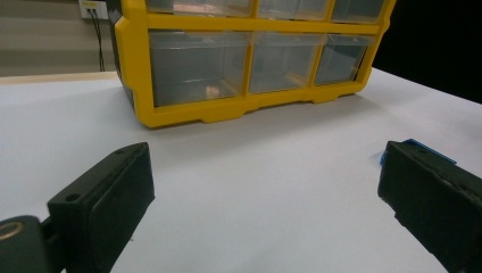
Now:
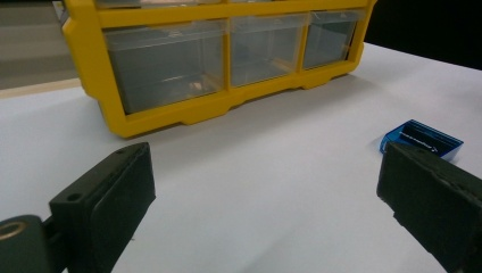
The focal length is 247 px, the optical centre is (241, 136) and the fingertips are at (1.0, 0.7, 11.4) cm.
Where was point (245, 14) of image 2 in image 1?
[268, 29]
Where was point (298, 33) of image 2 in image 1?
[313, 51]
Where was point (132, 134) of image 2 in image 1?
[157, 125]
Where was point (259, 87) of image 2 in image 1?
[273, 96]
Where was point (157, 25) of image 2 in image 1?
[193, 31]
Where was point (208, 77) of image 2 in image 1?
[227, 83]
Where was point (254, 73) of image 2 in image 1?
[268, 83]
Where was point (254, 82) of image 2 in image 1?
[269, 91]
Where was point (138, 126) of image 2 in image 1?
[163, 119]
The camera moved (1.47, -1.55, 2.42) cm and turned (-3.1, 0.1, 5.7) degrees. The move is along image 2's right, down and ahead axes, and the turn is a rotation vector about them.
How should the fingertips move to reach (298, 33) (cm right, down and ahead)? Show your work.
Match in image 1: (313, 51)
Lens distortion: small
Corrected for the turn = (313, 51) rotated by (3.1, -0.1, -5.7) degrees = (304, 29)
Shift in x = 304 - 298 = 6 px, too small to triangulate
Depth by eye ~ 32.2 cm
Right of the camera = (x - centre x) * depth / focal length = (298 - 241) * 32.2 / 247 = 7.4 cm
Down from the camera = (y - centre y) * depth / focal length = (33 - 136) * 32.2 / 247 = -13.4 cm
From the fingertips = (right, down, depth) - fingertips = (7.4, -13.4, 32.2) - (1.0, 0.7, 11.4) = (6.4, -14.1, 20.8) cm
Would the fingertips close on that exact spot? no
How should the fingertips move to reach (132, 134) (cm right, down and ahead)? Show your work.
Match in image 1: (157, 125)
Lens distortion: small
Corrected for the turn = (157, 125) rotated by (3.1, -0.1, -5.7) degrees = (155, 120)
Shift in x = 155 - 132 = 23 px
Pixels from centre = 155 - 241 = -86 px
Depth = (focal length * move right - pixels from centre * move ahead) / shift = (247 * 1.47 - (-86) * 2.42) / 23 = (363.09 - (-208.12)) / 23 = 571.21 / 23 = 24.8 cm
Right of the camera = (x - centre x) * depth / focal length = (132 - 241) * 24.8 / 247 = -10.9 cm
Down from the camera = (y - centre y) * depth / focal length = (134 - 136) * 24.8 / 247 = -0.2 cm
From the fingertips = (right, down, depth) - fingertips = (-10.9, -0.2, 24.8) - (1.0, 0.7, 11.4) = (-11.9, -0.9, 13.4) cm
Would the fingertips close on that exact spot? no
